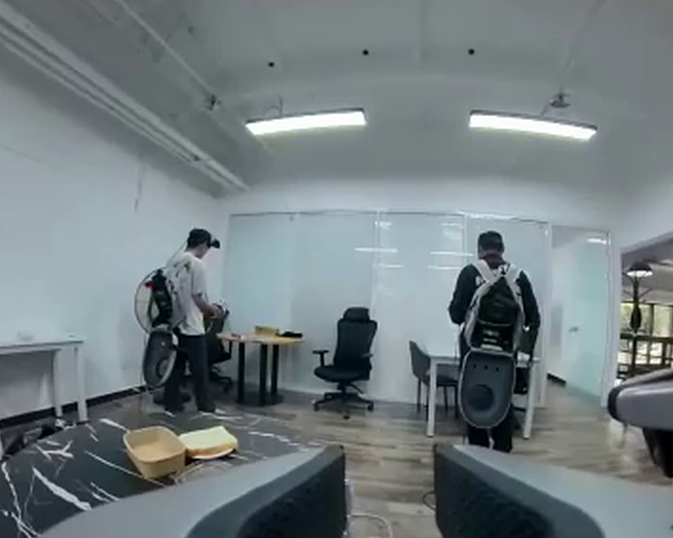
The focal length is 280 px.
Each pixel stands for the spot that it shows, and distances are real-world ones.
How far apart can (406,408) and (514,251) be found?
2.333 m

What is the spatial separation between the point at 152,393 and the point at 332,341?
2.197 m

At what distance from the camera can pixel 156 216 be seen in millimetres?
3187

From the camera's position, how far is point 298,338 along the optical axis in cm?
323.2

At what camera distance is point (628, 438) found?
1522 millimetres

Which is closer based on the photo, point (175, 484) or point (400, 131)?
point (175, 484)

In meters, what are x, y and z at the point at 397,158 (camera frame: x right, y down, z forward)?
(0.776, -1.506, 3.712)

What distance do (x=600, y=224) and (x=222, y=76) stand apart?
16.774 feet

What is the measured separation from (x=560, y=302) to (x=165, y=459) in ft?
13.487

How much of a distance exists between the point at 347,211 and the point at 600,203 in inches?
135.66

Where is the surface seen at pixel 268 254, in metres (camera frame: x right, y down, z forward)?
(-0.923, -0.199, 3.904)

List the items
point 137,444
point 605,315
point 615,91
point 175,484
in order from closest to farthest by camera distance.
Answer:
1. point 175,484
2. point 137,444
3. point 615,91
4. point 605,315

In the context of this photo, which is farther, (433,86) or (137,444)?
(433,86)

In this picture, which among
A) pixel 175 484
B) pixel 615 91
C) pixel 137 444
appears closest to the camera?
pixel 175 484

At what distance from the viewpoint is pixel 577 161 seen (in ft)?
9.972

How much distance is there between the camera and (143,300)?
292.8cm

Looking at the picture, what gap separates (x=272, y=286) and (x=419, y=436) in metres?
2.586

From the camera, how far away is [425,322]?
3224 mm

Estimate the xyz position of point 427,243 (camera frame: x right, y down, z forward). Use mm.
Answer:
(1108, -334, 3404)

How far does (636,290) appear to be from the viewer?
2.210m

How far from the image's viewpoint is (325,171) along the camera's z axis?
394.1 cm

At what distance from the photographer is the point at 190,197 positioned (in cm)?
372.7

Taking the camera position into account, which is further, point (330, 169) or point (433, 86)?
point (330, 169)
